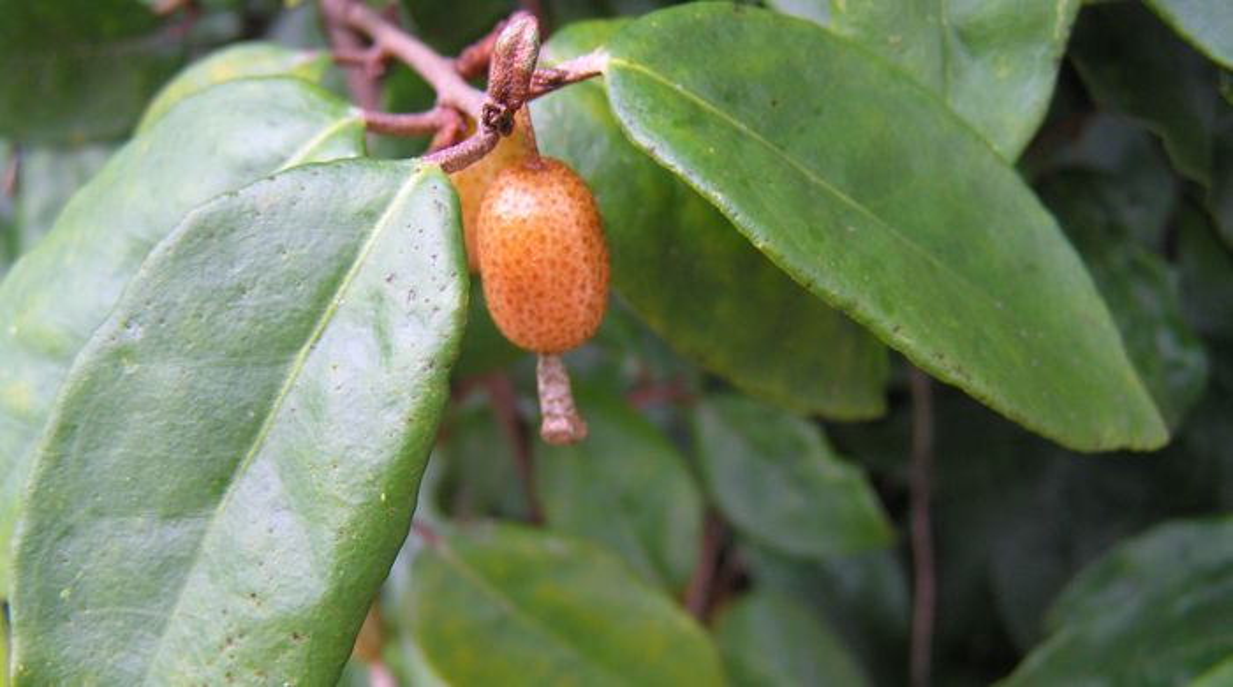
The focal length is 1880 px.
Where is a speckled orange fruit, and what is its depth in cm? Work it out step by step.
Location: (543, 256)
Edges: (532, 159), (553, 351)
Apparent size = sqrt((553 - 532)**2 + (351 - 159)**2) = 193 px
Real size ~ 1.7 cm
Depth = focal length * real size / apparent size = 1880 * 1.7 / 193 = 16.6 cm
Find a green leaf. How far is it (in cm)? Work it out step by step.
Location: (245, 437)
Edges: (97, 680), (409, 168)
Apparent size = sqrt((409 - 97)**2 + (680 - 168)**2) = 600 px
Real size ~ 5.0 cm
Depth = focal length * real size / apparent size = 1880 * 5.0 / 600 = 15.7 cm
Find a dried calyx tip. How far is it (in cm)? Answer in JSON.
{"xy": [557, 404], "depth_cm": 17.2}
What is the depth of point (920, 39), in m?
0.182
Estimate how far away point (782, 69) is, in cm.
17.4
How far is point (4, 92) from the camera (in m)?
0.235
